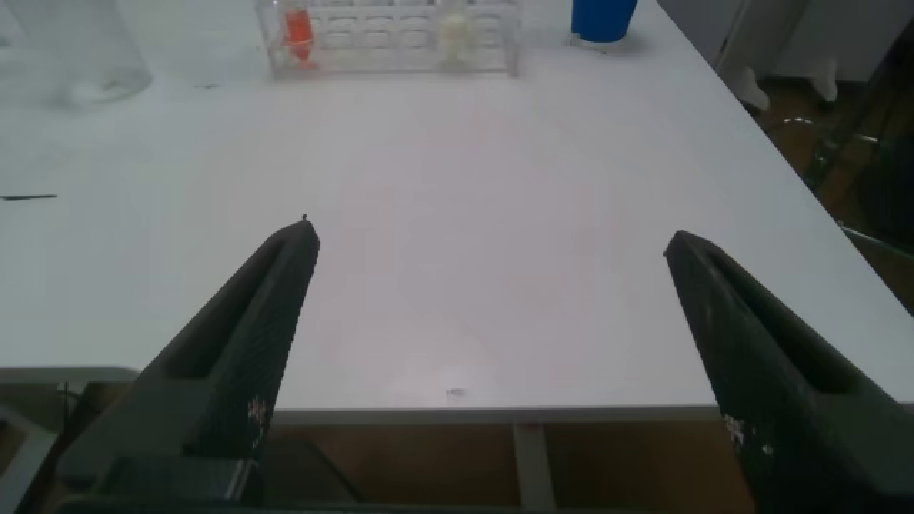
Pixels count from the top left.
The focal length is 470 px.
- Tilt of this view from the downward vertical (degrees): 41
